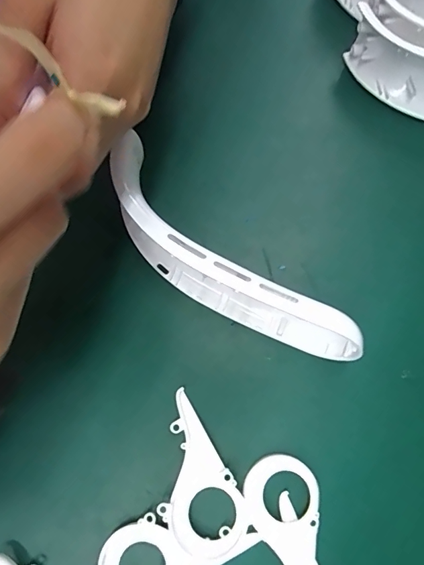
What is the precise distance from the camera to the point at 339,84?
0.33m

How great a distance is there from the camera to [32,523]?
0.820 ft

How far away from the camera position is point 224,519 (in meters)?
0.24

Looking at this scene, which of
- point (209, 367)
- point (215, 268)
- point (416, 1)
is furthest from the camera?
point (416, 1)

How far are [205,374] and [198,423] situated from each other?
3.1 centimetres

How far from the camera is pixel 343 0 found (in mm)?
332

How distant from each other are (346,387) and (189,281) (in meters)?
0.13

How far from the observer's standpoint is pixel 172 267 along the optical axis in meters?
0.28

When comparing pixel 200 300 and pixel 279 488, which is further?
pixel 200 300

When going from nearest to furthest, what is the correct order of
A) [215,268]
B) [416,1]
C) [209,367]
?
[215,268] < [209,367] < [416,1]

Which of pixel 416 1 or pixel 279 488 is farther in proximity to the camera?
pixel 416 1

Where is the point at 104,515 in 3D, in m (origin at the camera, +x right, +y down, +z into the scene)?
(-0.063, 0.138, 0.247)

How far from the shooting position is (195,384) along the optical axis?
270mm

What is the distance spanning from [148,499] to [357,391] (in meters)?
0.15

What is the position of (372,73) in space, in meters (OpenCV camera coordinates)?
(0.117, -0.153, 0.310)

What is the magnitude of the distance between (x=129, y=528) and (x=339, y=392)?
156 mm

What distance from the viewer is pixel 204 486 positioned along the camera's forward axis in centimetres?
24.8

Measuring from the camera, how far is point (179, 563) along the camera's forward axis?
9.45 inches

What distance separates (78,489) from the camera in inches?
9.86

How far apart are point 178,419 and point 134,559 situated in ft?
0.28

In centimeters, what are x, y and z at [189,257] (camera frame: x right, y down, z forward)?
(-1.3, -1.4, 23.9)

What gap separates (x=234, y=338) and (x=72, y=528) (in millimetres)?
150

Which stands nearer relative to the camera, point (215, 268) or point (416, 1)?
point (215, 268)
